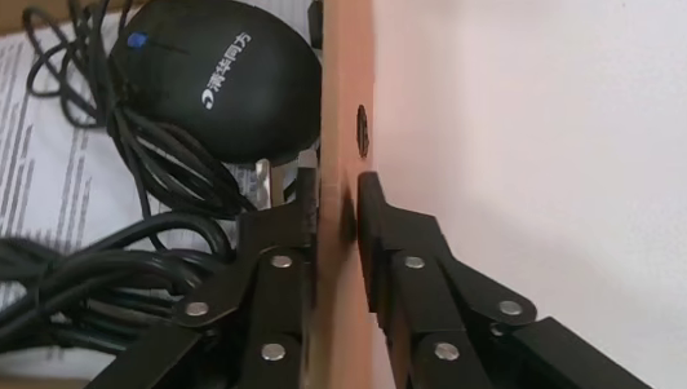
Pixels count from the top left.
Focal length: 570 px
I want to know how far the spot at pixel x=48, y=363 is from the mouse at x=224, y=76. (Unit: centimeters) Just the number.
12.9
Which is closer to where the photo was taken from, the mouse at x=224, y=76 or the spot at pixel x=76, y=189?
mouse at x=224, y=76
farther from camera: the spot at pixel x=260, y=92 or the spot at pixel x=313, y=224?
spot at pixel x=260, y=92
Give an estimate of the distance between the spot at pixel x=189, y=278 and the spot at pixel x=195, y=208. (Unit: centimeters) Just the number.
2.9
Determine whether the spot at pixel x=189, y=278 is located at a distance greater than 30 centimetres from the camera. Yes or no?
no
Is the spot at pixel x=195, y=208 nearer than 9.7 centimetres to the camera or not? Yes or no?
no
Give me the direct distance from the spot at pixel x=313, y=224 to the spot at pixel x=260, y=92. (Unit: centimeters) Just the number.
7.4
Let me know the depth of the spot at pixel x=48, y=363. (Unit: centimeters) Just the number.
21.0
